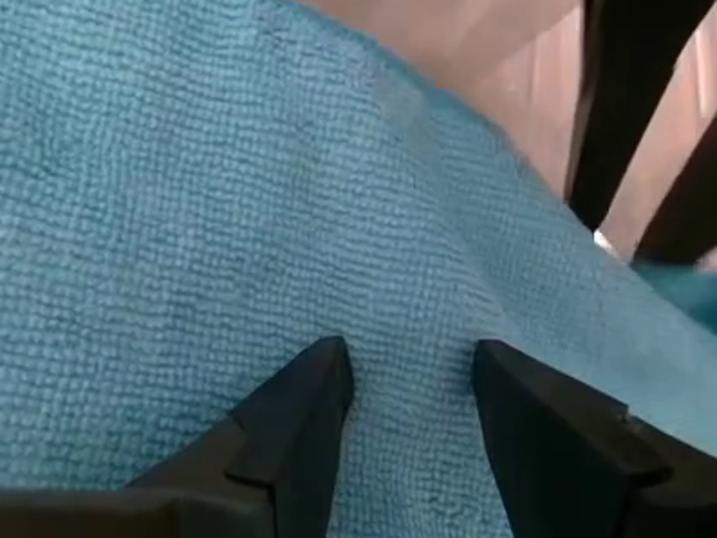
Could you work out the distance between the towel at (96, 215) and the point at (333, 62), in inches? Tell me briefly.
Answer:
About 2.2 inches.
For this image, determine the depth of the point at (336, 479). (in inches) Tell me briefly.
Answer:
Roughly 3.8 inches from the viewpoint.
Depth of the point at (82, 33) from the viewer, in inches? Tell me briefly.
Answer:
4.1 inches from the camera.
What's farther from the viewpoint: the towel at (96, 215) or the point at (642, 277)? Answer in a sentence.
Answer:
The point at (642, 277) is deeper.
